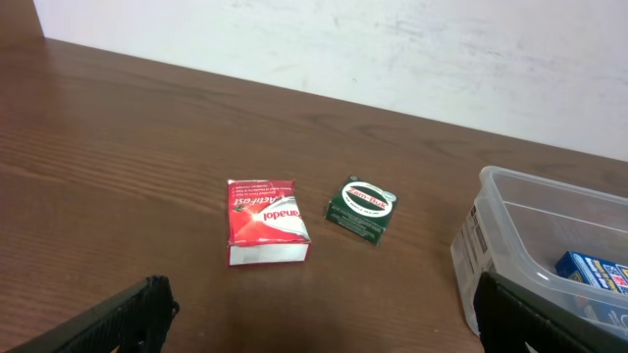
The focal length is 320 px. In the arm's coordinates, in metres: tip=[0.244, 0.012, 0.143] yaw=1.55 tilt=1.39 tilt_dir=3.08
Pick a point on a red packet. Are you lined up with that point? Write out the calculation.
Red packet: pixel (269, 238)
Where the gripper would land if lowered vertically: below the picture
Offset right in the picture ≈ -0.015 m
Offset up in the picture ≈ 0.127 m
Picture right, in the arm's axes = (cos(yaw), sin(yaw)) = (cos(1.55), sin(1.55)) = (0.021, 1.000)
Picture up, in the arm's axes = (-sin(yaw), cos(yaw)) = (-1.000, 0.021)
Move = offset right × picture right + offset up × picture up = -0.015 × (0.021, 1.000) + 0.127 × (-1.000, 0.021) = (-0.127, -0.012) m
Target = tip + move = (0.244, 0.012) + (-0.127, -0.012) = (0.117, 0.000) m
Length of the move = √((-0.127)² + (-0.012)²) = 0.128 m
Lined up (within 0.02 m)? 0.128 ≥ 0.02, so no
